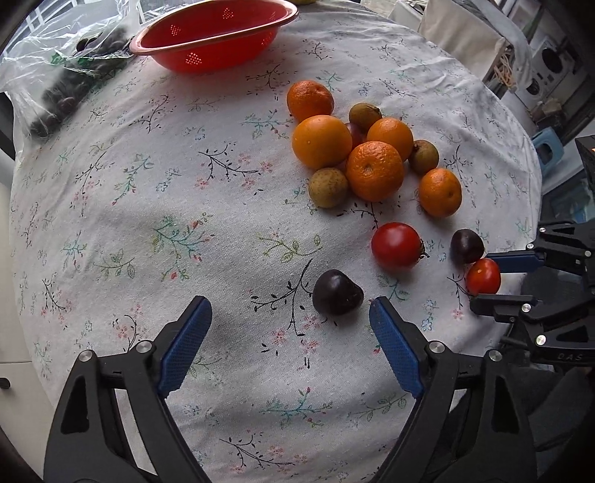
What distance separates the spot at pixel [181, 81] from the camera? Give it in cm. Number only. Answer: 18.7
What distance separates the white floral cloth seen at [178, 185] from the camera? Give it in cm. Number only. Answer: 14.9
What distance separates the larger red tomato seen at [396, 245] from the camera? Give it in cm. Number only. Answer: 12.4
